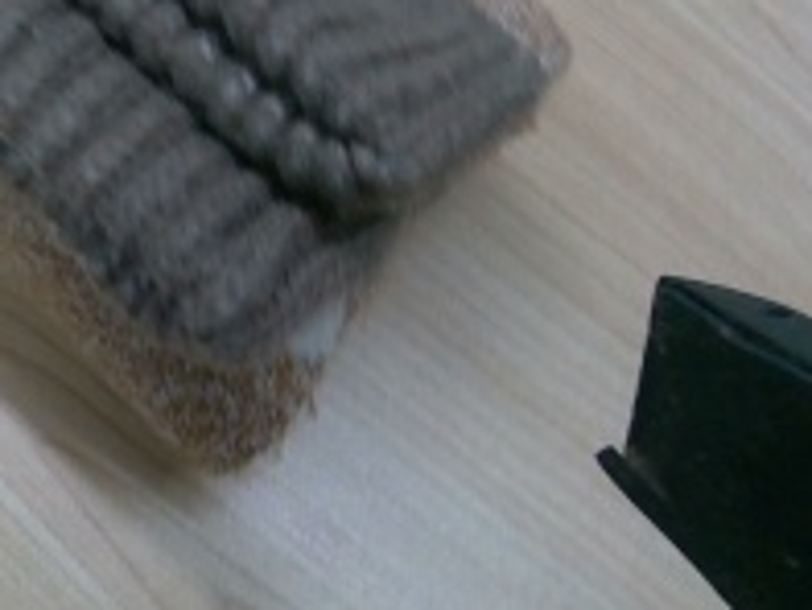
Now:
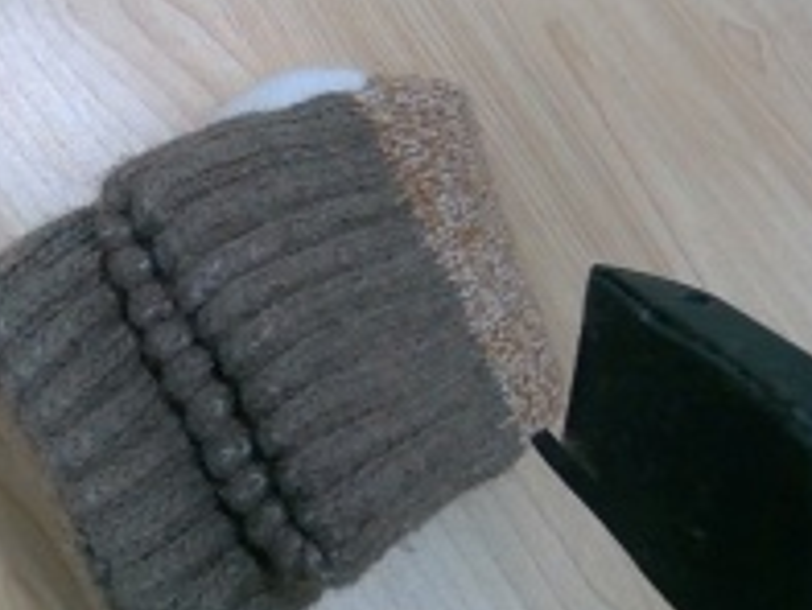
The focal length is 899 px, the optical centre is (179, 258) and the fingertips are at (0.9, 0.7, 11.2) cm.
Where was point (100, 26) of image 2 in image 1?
out of view
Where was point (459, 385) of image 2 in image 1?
[458, 22]
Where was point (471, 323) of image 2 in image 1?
out of view
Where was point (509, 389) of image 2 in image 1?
[510, 27]
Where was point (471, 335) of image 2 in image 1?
out of view
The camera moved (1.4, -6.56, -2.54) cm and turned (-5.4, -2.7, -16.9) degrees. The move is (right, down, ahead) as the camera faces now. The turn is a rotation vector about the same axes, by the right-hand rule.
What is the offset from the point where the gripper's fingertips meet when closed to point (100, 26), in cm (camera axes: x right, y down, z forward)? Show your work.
Same point in image 1: out of view, so can't triangulate
Depth by eye ≈ 25.8 cm
Right of the camera = (x − centre x) × depth ÷ focal length = (100 − 179) × 25.8 ÷ 899 = -2.3 cm
Down from the camera = (y − centre y) × depth ÷ focal length = (26 − 258) × 25.8 ÷ 899 = -6.7 cm
From the fingertips = (right, down, depth) − fingertips = (-2.3, -6.7, 25.8) − (0.9, 0.7, 11.2) = (-3.2, -7.4, 14.6) cm
Is that point where the fingertips would close? no
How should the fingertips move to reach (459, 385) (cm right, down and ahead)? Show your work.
Same point in image 1: (458, 22)
Lens distortion: small
Without the rotation = (458, 22) rotated by (5.4, 2.7, 16.9) degrees = (585, 28)
Disparity in y = 28 − 385 = -357 px
Pixels from centre = 28 − 258 = -230 px
Depth = (focal length × move down − pixels from centre × move ahead) ÷ disparity = (899 × (-6.56) − (-230) × (-2.54)) ÷ (-357) = (-5897.44 − 584.2) ÷ (-357) = -6481.64 ÷ (-357) = 18.2 cm
Right of the camera = (x − centre x) × depth ÷ focal length = (459 − 179) × 18.2 ÷ 899 = 5.7 cm
Down from the camera = (y − centre y) × depth ÷ focal length = (385 − 258) × 18.2 ÷ 899 = 2.6 cm
From the fingertips = (right, down, depth) − fingertips = (5.7, 2.6, 18.2) − (0.9, 0.7, 11.2) = (4.8, 1.9, 7.0) cm
Is that point where the fingertips would close? no
